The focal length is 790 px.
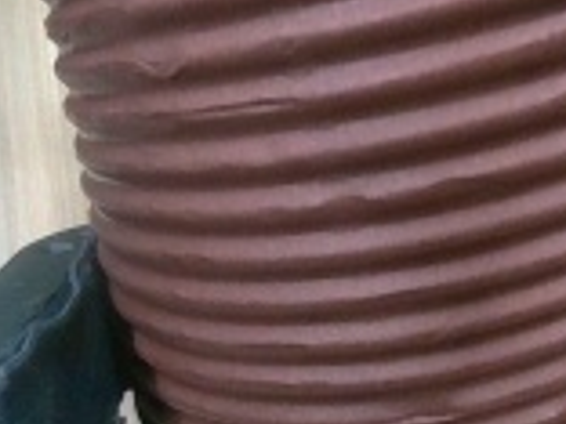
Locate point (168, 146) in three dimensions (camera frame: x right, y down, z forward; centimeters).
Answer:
(-0.8, -0.5, 5.7)

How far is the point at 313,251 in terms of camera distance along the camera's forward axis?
5.6 centimetres

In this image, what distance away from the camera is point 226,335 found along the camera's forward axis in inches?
2.46

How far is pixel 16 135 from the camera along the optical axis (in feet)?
0.824

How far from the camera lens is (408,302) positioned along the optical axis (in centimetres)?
5.6

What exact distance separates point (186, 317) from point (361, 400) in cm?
1.6

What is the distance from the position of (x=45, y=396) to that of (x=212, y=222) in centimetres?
2.6

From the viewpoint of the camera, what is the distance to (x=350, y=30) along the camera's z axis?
4.8 centimetres

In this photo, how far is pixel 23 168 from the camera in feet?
0.793

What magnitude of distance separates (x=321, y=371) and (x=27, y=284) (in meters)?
0.034

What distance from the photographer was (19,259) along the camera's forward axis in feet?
0.280

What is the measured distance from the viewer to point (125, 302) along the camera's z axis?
73mm

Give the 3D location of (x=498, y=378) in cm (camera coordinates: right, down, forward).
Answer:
(1.7, 1.3, 5.9)

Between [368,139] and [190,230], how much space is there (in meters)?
0.016

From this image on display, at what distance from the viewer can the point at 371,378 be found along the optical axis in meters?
0.060

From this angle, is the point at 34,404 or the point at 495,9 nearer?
the point at 495,9

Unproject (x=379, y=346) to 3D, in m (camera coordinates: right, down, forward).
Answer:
(0.007, 0.010, 0.058)

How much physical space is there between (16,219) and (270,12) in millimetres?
195
